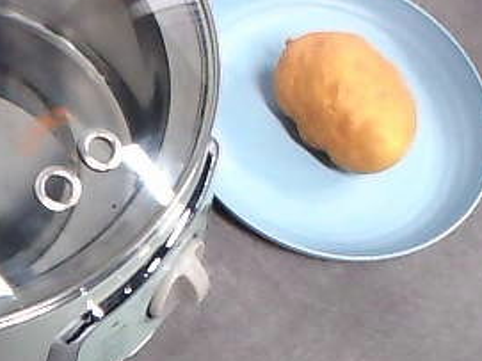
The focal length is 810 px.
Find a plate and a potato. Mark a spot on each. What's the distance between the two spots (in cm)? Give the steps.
Plate: at (315, 208), depth ≈ 46.5 cm
Potato: at (351, 105), depth ≈ 43.9 cm
Offset across the image ≈ 5.7 cm
Depth offset = 46.5 - 43.9 = 2.6 cm
Total distance = sqrt(offset across the image^2 + depth offset^2) = sqrt(5.7^2 + 2.6^2) = 6.3 cm
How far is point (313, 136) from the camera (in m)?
0.461
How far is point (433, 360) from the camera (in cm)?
44.7
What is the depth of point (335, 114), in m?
0.442
